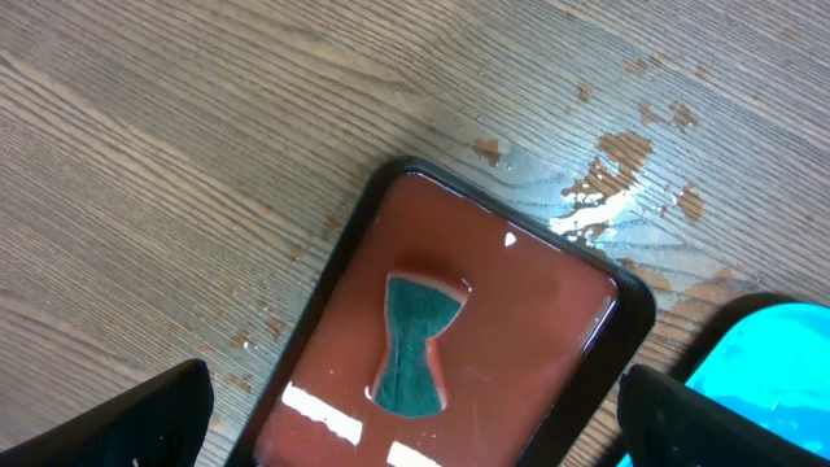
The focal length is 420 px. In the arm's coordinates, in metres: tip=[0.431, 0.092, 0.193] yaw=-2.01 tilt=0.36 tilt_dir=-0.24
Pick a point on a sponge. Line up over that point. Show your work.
Sponge: at (424, 300)
Going straight down, the gripper lands at: (437, 256)
Offset right in the picture ≈ -0.006 m
Offset up in the picture ≈ -0.024 m
Picture right, in the arm's axes = (cos(yaw), sin(yaw)) = (cos(-2.01), sin(-2.01)) = (-0.425, -0.905)
Picture up, in the arm's axes = (-sin(yaw), cos(yaw)) = (0.905, -0.425)
Move = offset right × picture right + offset up × picture up = -0.006 × (-0.425, -0.905) + (-0.024) × (0.905, -0.425) = (-0.019, 0.016) m
Goal = tip + move = (0.431, 0.092) + (-0.019, 0.016) = (0.412, 0.108) m
Distance to move = √((-0.019)² + 0.016²) = 0.025 m
Already lined up (within 0.02 m)? 0.025 ≥ 0.02, so no
